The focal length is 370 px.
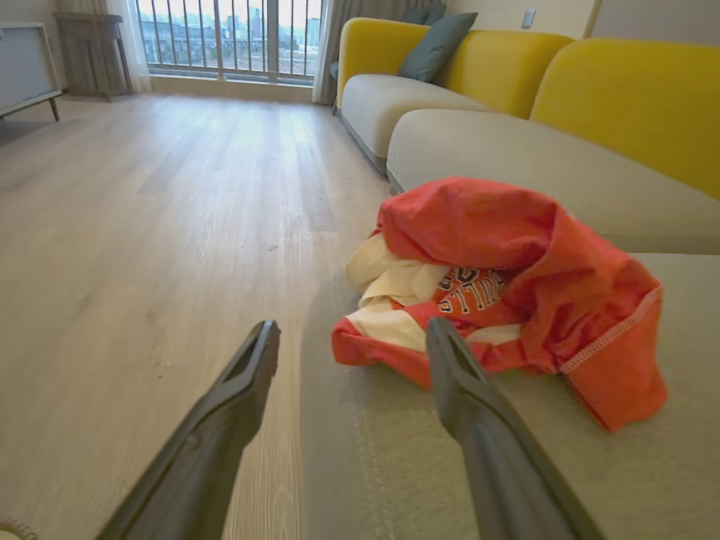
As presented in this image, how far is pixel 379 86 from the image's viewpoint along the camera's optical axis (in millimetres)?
1927

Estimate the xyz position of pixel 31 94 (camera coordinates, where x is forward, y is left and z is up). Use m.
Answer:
(1.790, 1.682, 0.898)

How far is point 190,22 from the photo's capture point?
3137 millimetres

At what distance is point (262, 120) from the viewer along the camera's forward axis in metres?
2.634

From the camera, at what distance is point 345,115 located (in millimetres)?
2443

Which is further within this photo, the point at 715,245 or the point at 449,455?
the point at 715,245

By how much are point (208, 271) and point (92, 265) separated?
0.310 m

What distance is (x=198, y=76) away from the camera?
3294mm

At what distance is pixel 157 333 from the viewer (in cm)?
79.2

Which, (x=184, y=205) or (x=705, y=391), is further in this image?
(x=184, y=205)

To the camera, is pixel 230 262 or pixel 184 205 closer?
pixel 230 262

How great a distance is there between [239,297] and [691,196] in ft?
3.375

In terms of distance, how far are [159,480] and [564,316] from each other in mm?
253

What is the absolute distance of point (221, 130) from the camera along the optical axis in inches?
89.62

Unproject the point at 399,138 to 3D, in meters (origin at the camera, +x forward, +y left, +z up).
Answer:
(1.465, -0.154, 0.515)

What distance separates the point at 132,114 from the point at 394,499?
298.7cm

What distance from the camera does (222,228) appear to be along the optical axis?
122.0 cm

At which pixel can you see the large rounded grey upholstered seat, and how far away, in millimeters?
[695,464], 213 millimeters
